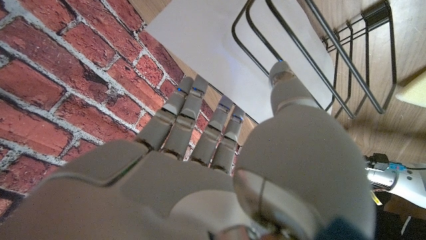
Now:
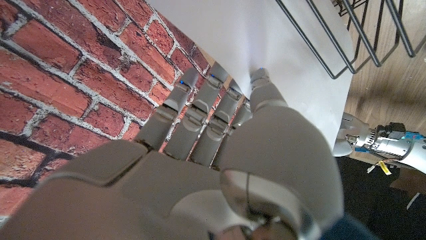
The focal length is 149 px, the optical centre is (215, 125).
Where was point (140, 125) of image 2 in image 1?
hidden
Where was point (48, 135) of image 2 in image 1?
[17, 179]
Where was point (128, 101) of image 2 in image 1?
[113, 134]
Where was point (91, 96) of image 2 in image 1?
[72, 132]
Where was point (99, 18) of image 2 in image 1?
[87, 55]
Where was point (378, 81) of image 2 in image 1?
[358, 111]
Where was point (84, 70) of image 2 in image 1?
[66, 106]
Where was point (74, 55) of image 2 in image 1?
[58, 92]
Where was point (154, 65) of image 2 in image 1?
[143, 97]
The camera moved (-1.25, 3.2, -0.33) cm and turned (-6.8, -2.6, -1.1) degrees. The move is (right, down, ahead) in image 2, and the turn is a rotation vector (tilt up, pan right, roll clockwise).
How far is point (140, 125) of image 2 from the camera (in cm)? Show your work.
Same point in image 1: hidden, so can't triangulate
Depth by eye: about 44.7 cm
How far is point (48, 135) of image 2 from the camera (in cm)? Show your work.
Same point in image 1: (17, 179)
Lens distortion: small, but non-square pixels can throw off triangulation
Depth by eye: about 31.1 cm
